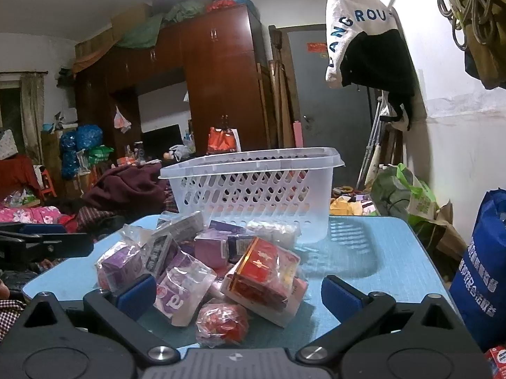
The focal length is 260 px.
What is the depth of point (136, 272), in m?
0.26
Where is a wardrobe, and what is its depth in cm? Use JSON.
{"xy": [221, 80], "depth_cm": 237.9}
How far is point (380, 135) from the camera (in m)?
1.62
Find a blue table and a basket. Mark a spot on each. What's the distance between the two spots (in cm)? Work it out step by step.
Blue table: at (375, 254), depth ≈ 32.3 cm
Basket: at (253, 192), depth ≈ 37.4 cm
Difference across the image ≈ 18.8 cm
Depth difference = 37.4 − 32.3 = 5.1 cm
Total distance = √(difference across the image² + depth difference²) = √(18.8² + 5.1²) = 19.5 cm
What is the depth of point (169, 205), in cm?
121.1
